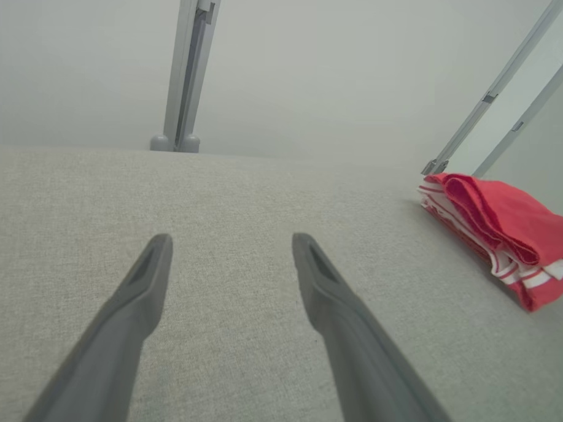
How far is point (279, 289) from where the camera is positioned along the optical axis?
235mm

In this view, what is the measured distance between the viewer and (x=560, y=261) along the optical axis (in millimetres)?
374

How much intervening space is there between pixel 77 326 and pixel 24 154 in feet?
0.678

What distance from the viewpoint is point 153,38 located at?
482mm

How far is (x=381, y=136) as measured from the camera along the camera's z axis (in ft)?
3.146

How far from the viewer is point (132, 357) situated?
69mm

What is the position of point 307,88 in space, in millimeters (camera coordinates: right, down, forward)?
(59, -287, 717)

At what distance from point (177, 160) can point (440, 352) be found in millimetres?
312

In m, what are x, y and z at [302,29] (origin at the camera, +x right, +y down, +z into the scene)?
(0.043, -0.369, 0.609)

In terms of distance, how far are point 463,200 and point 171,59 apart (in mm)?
510

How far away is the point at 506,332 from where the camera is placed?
310mm

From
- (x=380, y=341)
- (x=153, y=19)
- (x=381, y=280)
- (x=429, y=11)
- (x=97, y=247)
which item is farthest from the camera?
(x=429, y=11)

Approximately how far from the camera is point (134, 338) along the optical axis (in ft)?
0.233

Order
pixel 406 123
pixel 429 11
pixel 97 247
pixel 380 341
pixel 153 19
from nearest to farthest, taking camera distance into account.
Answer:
pixel 380 341 < pixel 97 247 < pixel 153 19 < pixel 429 11 < pixel 406 123

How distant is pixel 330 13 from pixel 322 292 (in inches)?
26.95

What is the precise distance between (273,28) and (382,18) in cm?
26.3

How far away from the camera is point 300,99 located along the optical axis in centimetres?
72.9

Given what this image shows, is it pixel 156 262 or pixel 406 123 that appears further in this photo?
pixel 406 123

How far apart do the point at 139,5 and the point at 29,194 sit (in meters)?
0.384

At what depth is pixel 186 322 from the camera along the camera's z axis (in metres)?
0.186

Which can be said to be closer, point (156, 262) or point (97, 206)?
point (156, 262)

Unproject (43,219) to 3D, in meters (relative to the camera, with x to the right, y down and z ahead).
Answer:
(-0.178, 0.007, 0.204)

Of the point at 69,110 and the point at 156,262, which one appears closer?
the point at 156,262
